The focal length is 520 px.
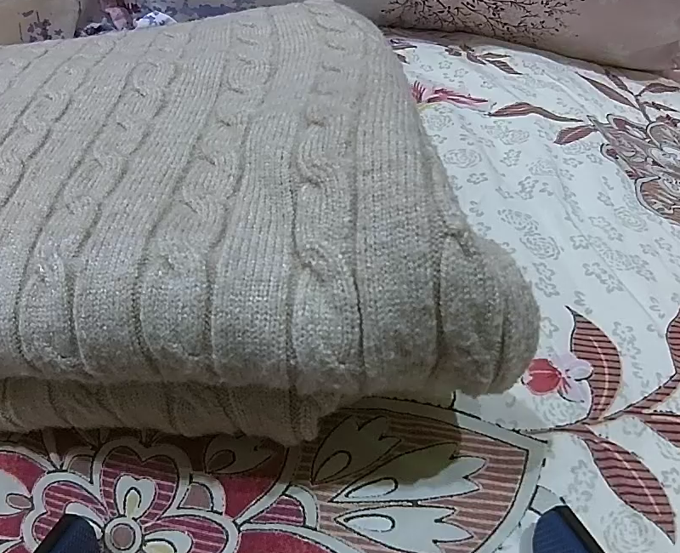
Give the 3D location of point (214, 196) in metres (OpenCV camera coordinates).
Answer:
(-0.020, -0.013, 0.082)

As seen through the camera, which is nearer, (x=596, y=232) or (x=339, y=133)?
(x=339, y=133)

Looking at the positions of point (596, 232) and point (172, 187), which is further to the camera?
point (596, 232)

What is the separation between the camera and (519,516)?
0.086m

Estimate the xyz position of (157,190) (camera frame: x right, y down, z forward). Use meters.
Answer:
(-0.030, -0.015, 0.083)

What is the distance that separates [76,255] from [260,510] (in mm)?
54

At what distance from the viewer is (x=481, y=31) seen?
0.230m

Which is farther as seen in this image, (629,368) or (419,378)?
(629,368)

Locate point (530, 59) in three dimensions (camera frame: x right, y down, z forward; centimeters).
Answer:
(8.8, -10.6, 22.2)

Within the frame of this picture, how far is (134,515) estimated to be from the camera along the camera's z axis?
3.31 inches

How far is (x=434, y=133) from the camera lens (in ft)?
0.544

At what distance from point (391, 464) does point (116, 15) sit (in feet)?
0.781

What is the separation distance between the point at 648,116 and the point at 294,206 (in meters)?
0.200

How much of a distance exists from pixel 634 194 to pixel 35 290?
0.554 ft

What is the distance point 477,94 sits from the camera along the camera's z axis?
0.618 ft

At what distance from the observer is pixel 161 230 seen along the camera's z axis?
7.6cm

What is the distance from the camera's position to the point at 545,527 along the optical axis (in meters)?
0.079

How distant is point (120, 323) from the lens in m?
0.070

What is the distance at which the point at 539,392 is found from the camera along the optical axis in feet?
0.339

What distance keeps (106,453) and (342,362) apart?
0.056m

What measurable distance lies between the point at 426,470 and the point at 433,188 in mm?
51
